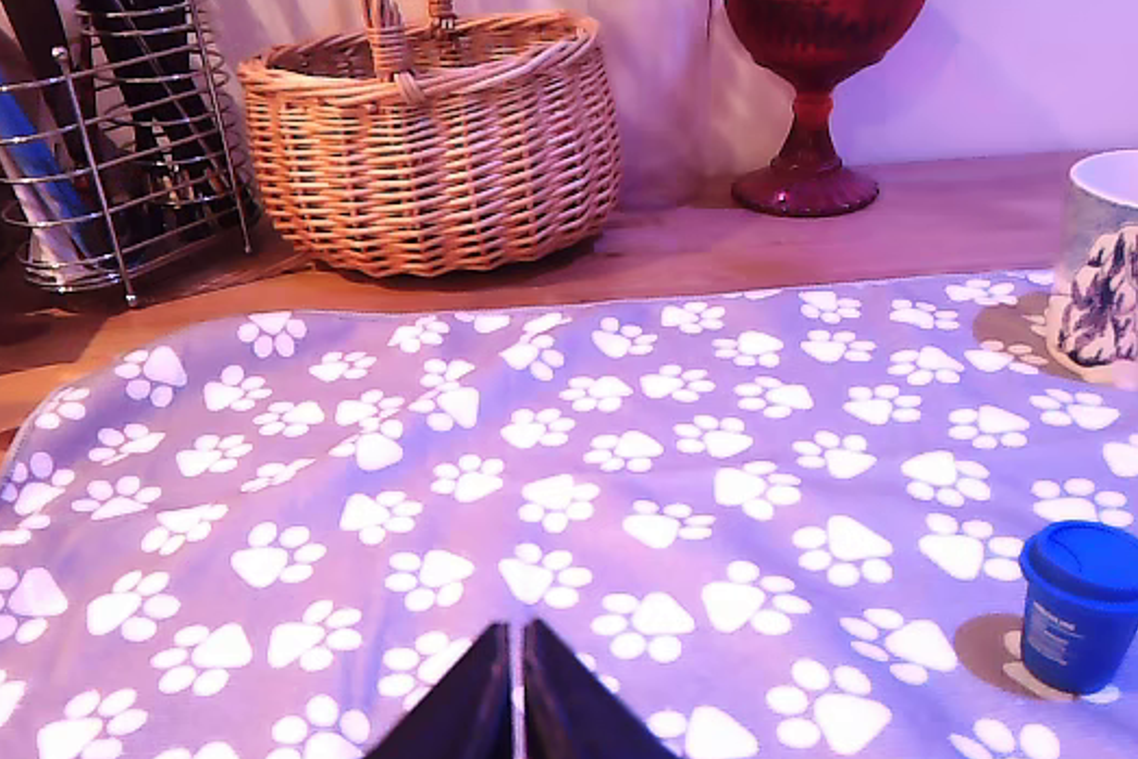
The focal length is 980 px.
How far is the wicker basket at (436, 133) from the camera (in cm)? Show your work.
Physical size ≈ 20.0 cm
Edge pixels: (249, 114), (601, 57)
Apparent size = √((601 - 249)² + (114 - 57)²) = 357 px
Distance from the camera = focal length × physical size / apparent size = 980 × 20.0 / 357 = 54.9 cm
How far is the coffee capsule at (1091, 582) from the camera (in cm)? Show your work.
Physical size ≈ 4.9 cm
Edge pixels: (1091, 523), (1091, 692)
Apparent size = 692 - 523 = 169 px
Distance from the camera = focal length × physical size / apparent size = 980 × 4.9 / 169 = 28.4 cm
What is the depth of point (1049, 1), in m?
0.638
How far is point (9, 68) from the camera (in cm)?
53.6
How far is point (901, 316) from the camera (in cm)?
48.5
